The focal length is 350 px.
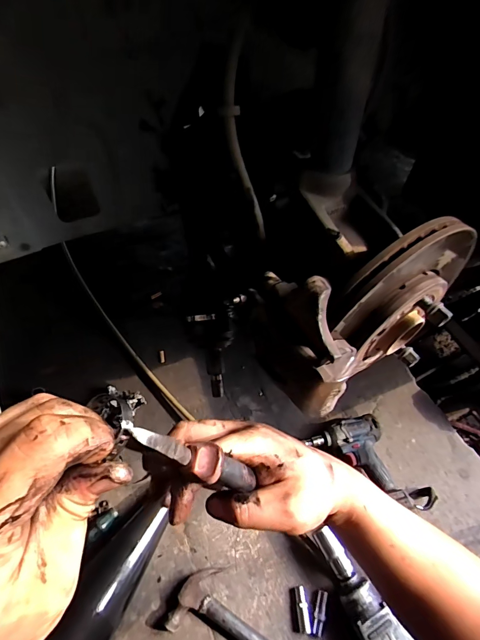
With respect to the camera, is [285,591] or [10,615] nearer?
[10,615]

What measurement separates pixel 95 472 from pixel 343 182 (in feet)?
1.160

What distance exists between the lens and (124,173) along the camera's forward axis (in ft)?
1.462

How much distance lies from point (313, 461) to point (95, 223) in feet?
1.348

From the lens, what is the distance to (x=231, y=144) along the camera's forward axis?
339 millimetres

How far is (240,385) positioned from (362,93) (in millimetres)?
640

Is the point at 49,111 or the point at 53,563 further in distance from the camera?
the point at 49,111

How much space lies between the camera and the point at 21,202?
16.35 inches

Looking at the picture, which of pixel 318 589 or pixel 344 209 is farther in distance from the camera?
pixel 318 589

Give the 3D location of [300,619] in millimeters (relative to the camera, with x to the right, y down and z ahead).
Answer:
(106, 525, 608)

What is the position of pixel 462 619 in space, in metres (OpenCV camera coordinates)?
(0.193, 0.260, 0.301)

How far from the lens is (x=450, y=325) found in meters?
1.143

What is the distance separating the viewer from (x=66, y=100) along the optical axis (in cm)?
36.5

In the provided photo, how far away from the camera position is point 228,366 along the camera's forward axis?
33.09 inches

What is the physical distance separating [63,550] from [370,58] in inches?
16.74

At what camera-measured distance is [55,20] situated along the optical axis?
312mm

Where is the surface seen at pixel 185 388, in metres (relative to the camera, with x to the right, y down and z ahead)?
(-0.134, 0.168, 0.846)

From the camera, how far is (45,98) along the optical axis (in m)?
0.356

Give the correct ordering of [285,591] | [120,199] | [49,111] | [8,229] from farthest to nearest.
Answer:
[285,591]
[120,199]
[8,229]
[49,111]

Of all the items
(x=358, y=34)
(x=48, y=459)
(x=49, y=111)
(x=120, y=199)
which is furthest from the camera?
(x=120, y=199)

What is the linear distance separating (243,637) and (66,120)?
2.606ft

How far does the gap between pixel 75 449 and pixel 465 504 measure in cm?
94.1

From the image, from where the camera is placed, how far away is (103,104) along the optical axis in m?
0.380
